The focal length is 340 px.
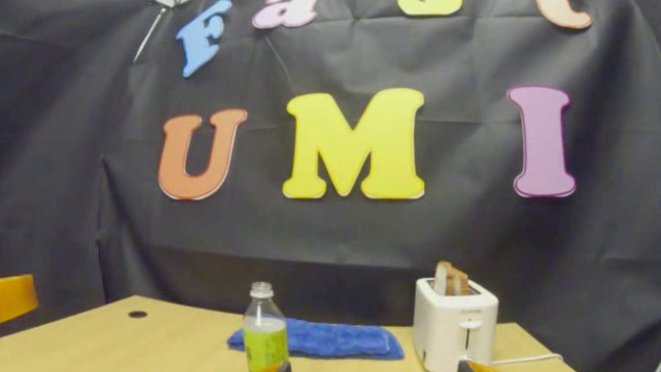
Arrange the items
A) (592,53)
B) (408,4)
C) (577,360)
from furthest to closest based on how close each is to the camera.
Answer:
1. (408,4)
2. (592,53)
3. (577,360)

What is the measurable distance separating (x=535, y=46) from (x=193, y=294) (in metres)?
1.29

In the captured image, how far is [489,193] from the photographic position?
0.67 m

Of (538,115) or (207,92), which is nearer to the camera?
(538,115)

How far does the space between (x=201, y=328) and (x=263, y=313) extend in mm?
437

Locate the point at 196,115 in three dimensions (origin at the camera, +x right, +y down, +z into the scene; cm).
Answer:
(-45.5, -27.4, 102.1)

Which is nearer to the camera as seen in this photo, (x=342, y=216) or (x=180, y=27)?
(x=342, y=216)

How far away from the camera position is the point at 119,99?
1.20 m

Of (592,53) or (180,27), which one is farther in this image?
(180,27)

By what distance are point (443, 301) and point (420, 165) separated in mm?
386

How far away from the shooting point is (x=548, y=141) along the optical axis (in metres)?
0.62

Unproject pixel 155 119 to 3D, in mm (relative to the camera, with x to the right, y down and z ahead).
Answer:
(-662, -299, 1086)

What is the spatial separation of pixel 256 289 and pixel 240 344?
29.2cm

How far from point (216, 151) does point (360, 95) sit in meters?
0.47

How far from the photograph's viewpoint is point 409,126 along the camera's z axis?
2.547 feet

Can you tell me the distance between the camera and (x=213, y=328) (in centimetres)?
71.5

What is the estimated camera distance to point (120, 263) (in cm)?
106.7

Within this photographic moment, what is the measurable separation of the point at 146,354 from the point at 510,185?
90.2 cm

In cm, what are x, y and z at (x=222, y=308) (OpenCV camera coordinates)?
(-33.5, 39.7, 87.7)

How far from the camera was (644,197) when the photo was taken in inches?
19.69

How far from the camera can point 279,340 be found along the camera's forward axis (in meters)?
0.40

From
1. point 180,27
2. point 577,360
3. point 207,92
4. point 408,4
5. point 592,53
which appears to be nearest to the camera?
point 577,360

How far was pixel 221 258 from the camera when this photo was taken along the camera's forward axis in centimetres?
88.7
